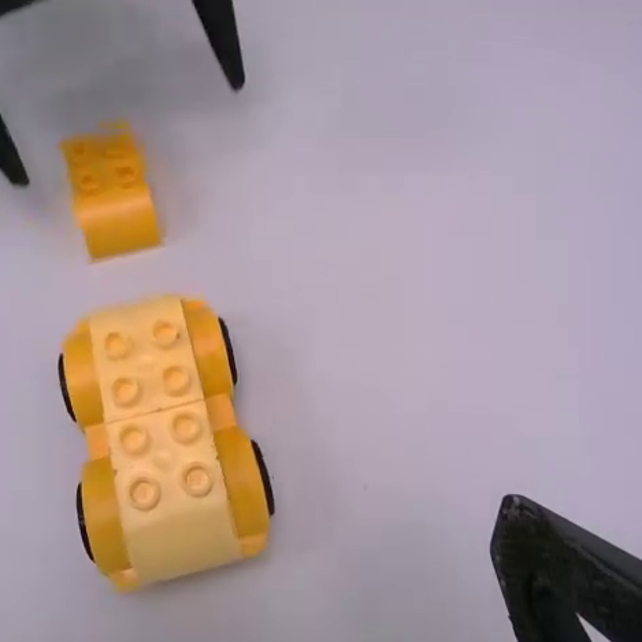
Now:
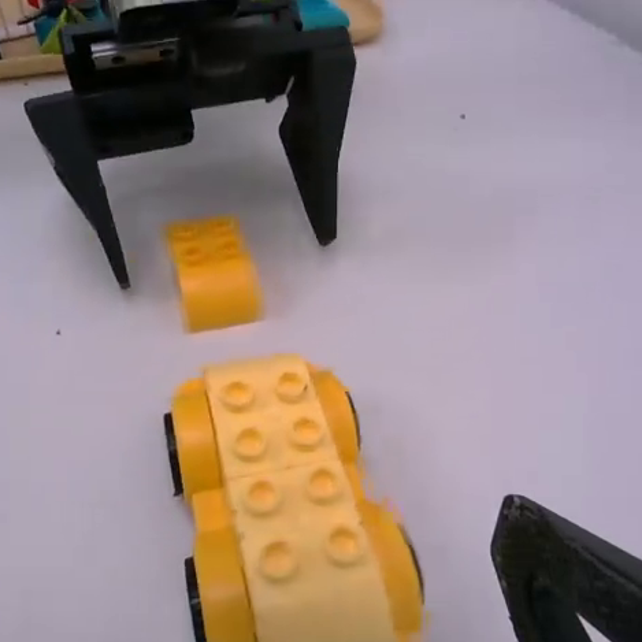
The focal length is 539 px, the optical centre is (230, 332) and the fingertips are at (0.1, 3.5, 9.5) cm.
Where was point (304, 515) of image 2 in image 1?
[167, 453]
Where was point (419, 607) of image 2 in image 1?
[265, 513]
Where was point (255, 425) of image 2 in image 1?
[128, 375]
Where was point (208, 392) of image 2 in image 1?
[92, 341]
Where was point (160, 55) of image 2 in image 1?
out of view
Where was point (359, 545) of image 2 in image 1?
[210, 478]
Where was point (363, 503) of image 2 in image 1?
[224, 432]
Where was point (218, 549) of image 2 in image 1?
[101, 478]
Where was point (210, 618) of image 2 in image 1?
[92, 534]
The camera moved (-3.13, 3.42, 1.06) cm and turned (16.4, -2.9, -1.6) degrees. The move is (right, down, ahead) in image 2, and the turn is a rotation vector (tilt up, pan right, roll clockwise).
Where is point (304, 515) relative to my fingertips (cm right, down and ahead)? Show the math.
In image 1: (167, 453)
Lens distortion: small
Corrected for the turn = (167, 453) rotated by (-16.4, 2.9, 1.6) degrees = (183, 629)
Shift in x = 183 - 304 = -121 px
Pixels from centre = 183 - 230 = -47 px
Depth = (focal length · move right - pixels from centre · move ahead) / shift = (539 · (-3.13) - (-47) · 1.06) / (-121) = (-1687.07 - (-49.82)) / (-121) = -1637.25 / (-121) = 13.5 cm
Right of the camera = (x - centre x) · depth / focal length = (304 - 230) · 13.5 / 539 = 1.9 cm
Down from the camera = (y - centre y) · depth / focal length = (515 - 332) · 13.5 / 539 = 4.6 cm
From the fingertips = (right, down, depth) - fingertips = (1.9, 4.6, 13.5) - (0.1, 3.5, 9.5) = (1.8, 1.1, 4.0) cm
Would closing now pinch that exact spot? no
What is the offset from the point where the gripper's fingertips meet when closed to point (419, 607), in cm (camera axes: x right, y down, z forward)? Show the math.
In image 1: (265, 513)
Lens distortion: small
Corrected for the turn = (265, 513) rotated by (-16.4, 2.9, 1.6) degrees = (292, 712)
Shift in x = 292 - 419 = -127 px
Pixels from centre = 292 - 230 = 62 px
Depth = (focal length · move right - pixels from centre · move ahead) / shift = (539 · (-3.13) - 62 · 1.06) / (-127) = (-1687.07 - 65.72) / (-127) = -1752.79 / (-127) = 13.8 cm
Right of the camera = (x - centre x) · depth / focal length = (419 - 230) · 13.8 / 539 = 4.8 cm
Down from the camera = (y - centre y) · depth / focal length = (607 - 332) · 13.8 / 539 = 7.0 cm
From the fingertips = (right, down, depth) - fingertips = (4.8, 7.0, 13.8) - (0.1, 3.5, 9.5) = (4.7, 3.5, 4.3) cm
Would closing now pinch that exact spot? no
